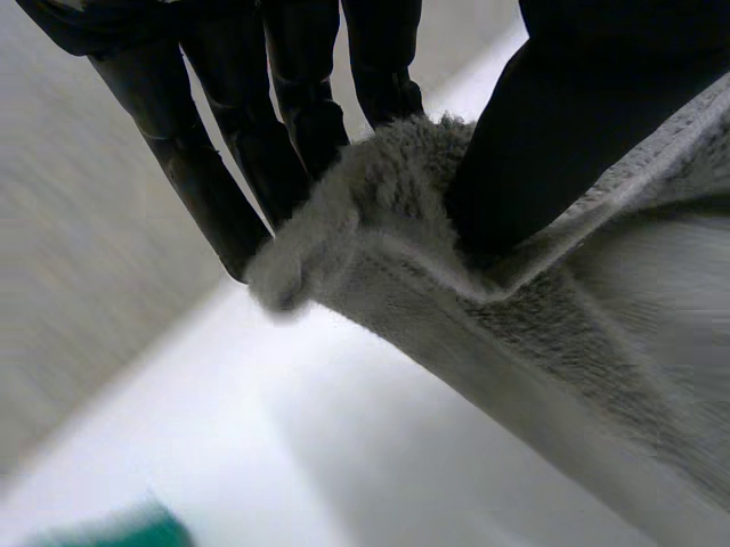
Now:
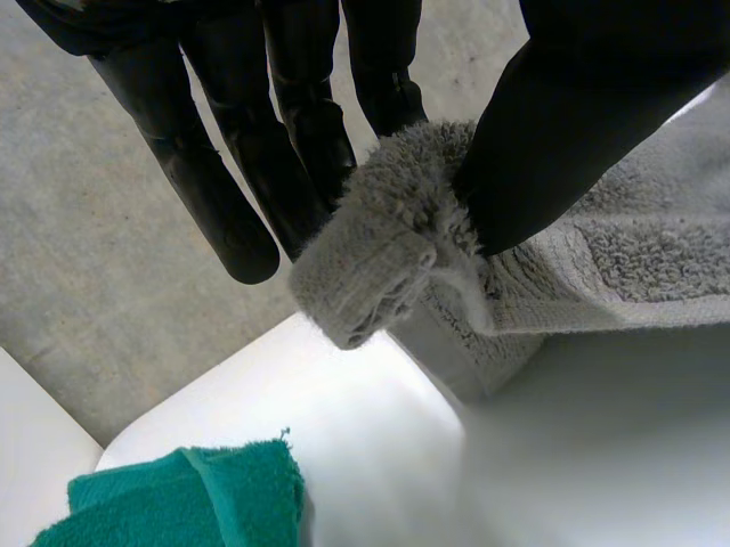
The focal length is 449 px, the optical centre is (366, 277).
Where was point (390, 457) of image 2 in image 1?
[286, 512]
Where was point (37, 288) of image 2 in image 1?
out of view
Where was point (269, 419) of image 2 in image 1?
[164, 477]
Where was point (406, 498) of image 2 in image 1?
out of view
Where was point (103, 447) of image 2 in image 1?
out of view
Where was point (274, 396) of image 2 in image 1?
[167, 447]
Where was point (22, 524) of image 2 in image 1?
out of view
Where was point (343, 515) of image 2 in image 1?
out of view
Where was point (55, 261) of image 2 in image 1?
out of view
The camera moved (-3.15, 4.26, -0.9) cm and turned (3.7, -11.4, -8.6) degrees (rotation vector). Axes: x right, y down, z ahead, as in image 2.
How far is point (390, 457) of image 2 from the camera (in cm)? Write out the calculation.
In image 1: (286, 512)
Lens distortion: small
Without the rotation = (286, 512) rotated by (-3.7, 11.4, 8.6) degrees = (338, 536)
Shift in y = 536 - 457 = 79 px
Pixels from centre = 536 - 277 = 259 px
Depth = (focal length · move down - pixels from centre · move ahead) / shift = (449 · 4.26 - 259 · (-0.9)) / 79 = (1912.74 - (-233.1)) / 79 = 2145.84 / 79 = 27.2 cm
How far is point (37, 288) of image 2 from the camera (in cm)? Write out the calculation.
In image 1: out of view, so can't triangulate
Depth by eye ≈ 52.5 cm
